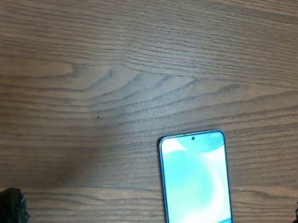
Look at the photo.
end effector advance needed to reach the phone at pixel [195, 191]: 166 millimetres.
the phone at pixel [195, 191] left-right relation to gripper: Right.
